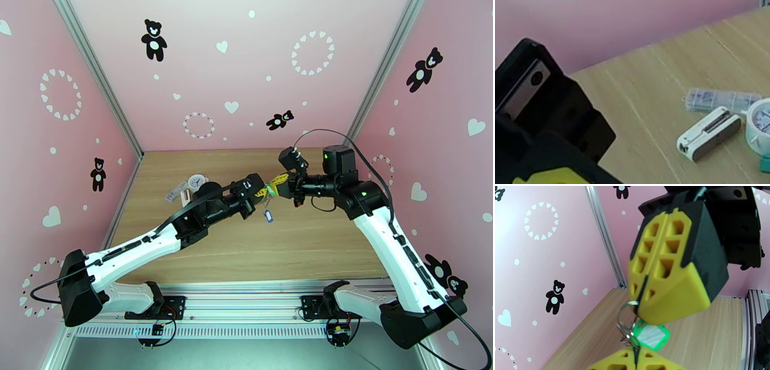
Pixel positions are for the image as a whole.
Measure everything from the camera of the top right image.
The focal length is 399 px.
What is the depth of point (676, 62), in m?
0.760
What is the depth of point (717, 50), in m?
0.771
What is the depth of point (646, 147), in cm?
62.2
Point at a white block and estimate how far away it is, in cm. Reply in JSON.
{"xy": [709, 133], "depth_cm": 59.2}
